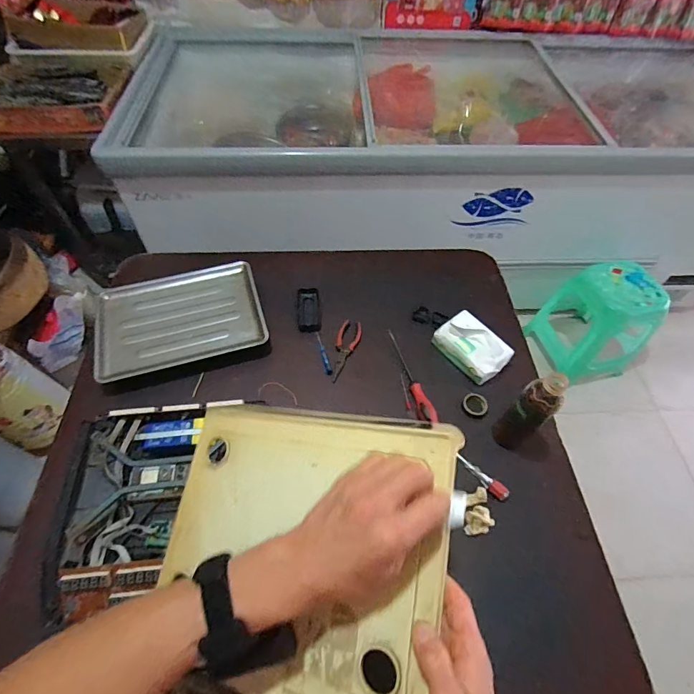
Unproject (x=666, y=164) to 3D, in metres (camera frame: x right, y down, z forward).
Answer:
(1.105, -0.631, 1.396)

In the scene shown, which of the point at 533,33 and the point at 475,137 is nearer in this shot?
the point at 475,137

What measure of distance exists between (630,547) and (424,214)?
1.44 meters

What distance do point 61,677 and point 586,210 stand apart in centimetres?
185.9

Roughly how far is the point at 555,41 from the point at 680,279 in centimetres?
120.6

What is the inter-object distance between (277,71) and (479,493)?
2096 millimetres

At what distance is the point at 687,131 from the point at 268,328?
6.352 feet

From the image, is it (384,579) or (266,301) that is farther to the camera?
(266,301)

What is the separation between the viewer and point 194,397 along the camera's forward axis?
0.78m

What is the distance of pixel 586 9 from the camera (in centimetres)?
176.2

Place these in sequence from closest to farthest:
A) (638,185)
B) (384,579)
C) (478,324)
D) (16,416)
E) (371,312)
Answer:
(384,579) → (478,324) → (371,312) → (16,416) → (638,185)

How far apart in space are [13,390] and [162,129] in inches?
43.82

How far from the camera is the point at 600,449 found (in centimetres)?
150.9

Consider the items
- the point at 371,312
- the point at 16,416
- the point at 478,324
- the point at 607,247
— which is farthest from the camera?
the point at 607,247

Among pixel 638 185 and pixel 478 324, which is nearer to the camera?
pixel 478 324

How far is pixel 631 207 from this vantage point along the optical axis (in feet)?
4.96

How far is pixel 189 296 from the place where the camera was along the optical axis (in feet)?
2.99

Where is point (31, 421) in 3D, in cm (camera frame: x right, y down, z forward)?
(-100.7, 23.7, 127.6)

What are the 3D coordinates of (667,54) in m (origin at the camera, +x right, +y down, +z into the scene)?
(1.472, -1.345, 1.856)

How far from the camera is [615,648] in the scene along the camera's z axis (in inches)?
23.37

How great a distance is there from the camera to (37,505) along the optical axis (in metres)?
0.67

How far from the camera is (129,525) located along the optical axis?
62.5 cm

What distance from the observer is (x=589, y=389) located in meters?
1.58
